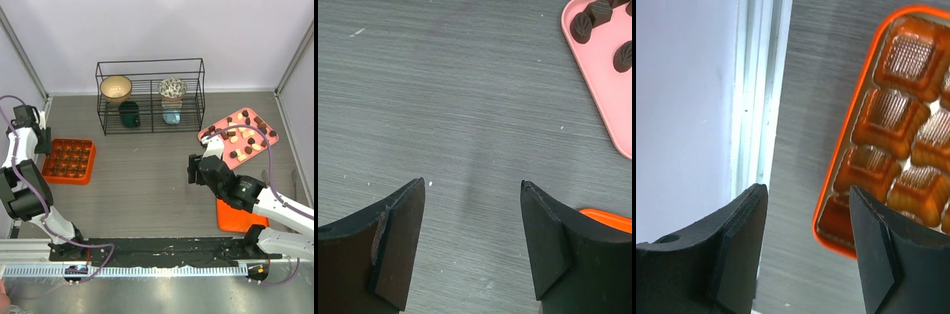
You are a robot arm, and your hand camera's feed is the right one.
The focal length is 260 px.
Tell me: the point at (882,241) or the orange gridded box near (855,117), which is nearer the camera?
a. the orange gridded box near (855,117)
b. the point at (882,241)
b.
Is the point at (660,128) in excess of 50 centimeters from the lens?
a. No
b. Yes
a.
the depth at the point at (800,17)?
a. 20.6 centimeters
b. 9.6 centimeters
a.
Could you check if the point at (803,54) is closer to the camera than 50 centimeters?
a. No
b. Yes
b.
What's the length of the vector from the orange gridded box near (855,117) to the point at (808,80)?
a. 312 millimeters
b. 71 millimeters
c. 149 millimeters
b.
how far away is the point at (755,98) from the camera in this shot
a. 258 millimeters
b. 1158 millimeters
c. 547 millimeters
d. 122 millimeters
a.
